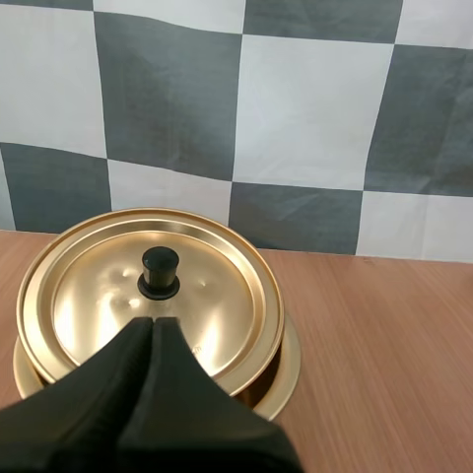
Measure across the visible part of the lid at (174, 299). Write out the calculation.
True size ≈ 16.9 cm
Edge pixels: (20, 289), (282, 307)
Size in the image = √((282 − 20)² + (307 − 289)²) = 263 px
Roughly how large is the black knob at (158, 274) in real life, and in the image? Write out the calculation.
True size ≈ 3.3 cm
Edge pixels: (158, 246), (158, 300)
Size in the image = 300 − 246 = 54 px
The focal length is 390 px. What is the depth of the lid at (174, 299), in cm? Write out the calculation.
Distance from the camera = focal length × true size / size in the image = 390 × 16.9 / 263 = 25.1 cm
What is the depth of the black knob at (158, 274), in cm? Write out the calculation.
Distance from the camera = focal length × true size / size in the image = 390 × 3.3 / 54 = 23.8 cm
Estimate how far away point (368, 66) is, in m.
0.403
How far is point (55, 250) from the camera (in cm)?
27.2
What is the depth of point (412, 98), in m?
0.412
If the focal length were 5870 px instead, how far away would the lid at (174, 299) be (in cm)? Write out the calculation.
Distance from the camera = focal length × true size / size in the image = 5870 × 16.9 / 263 = 377.2 cm
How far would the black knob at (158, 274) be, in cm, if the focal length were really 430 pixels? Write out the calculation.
Distance from the camera = focal length × true size / size in the image = 430 × 3.3 / 54 = 26.3 cm
